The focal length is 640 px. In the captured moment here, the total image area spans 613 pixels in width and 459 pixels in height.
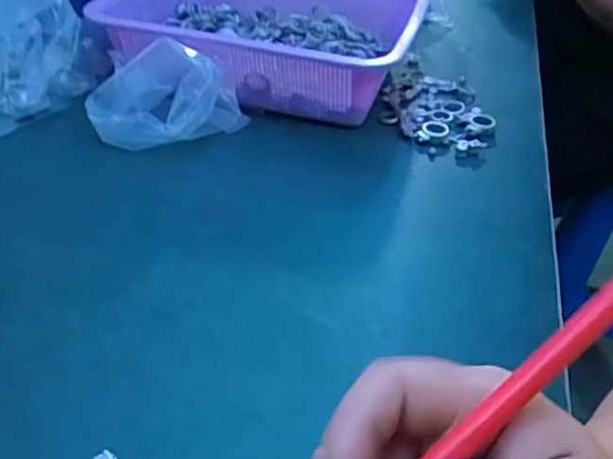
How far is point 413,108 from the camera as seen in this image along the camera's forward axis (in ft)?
1.970

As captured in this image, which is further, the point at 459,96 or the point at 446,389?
the point at 459,96

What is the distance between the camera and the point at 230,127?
0.593 metres

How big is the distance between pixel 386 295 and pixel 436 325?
0.042m

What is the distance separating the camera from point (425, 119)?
0.581 m

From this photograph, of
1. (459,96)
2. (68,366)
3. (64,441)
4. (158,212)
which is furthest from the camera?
(459,96)

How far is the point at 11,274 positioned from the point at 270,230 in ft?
0.610

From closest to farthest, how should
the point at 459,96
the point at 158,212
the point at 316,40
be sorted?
the point at 158,212, the point at 459,96, the point at 316,40

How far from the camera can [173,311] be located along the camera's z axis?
422 mm

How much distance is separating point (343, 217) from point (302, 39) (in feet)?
0.922

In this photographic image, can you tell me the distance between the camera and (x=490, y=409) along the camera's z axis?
0.594 feet

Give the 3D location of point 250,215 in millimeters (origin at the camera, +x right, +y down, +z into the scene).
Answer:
(-43, -11, 506)

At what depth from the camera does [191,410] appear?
0.363 metres

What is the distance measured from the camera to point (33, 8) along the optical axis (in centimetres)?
64.4

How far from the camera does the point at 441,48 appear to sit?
0.691 meters

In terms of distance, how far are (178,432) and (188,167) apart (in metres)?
0.248

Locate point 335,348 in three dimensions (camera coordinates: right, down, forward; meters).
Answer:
(0.018, 0.074, 0.396)

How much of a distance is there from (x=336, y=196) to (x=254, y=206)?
66 mm

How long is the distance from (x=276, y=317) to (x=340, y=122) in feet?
0.797

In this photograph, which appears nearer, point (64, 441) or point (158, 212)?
point (64, 441)

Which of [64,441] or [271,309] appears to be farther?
[271,309]

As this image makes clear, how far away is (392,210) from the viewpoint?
19.86 inches

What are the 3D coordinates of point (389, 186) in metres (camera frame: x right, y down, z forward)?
(0.069, -0.036, 0.525)
